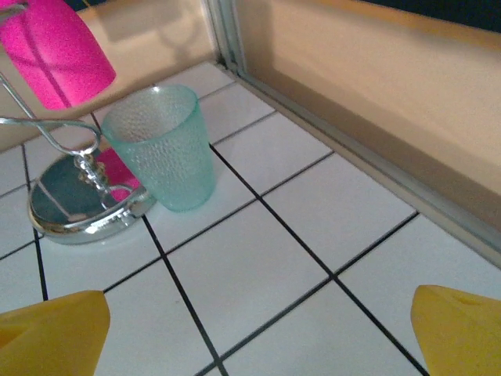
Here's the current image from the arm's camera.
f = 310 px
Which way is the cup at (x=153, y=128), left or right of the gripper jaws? Left
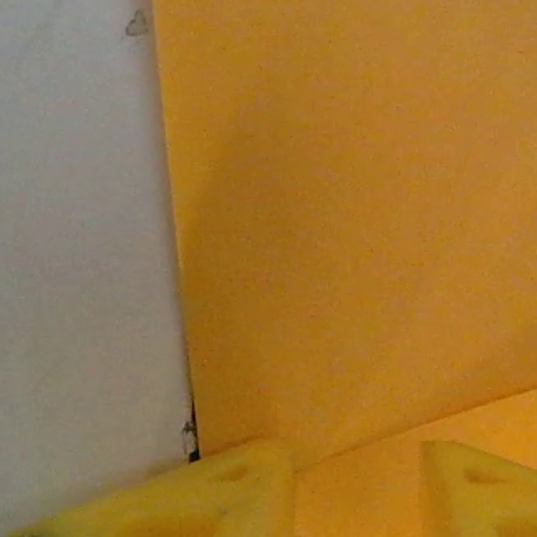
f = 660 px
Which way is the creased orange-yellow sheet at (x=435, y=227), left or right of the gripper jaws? Right
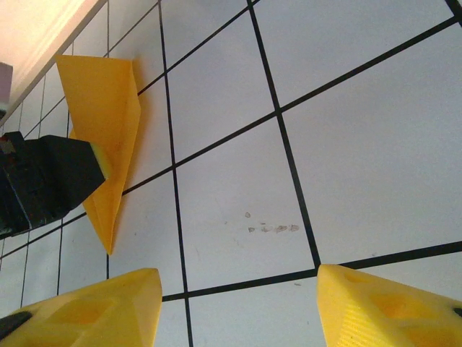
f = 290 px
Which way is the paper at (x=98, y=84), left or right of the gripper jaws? Left
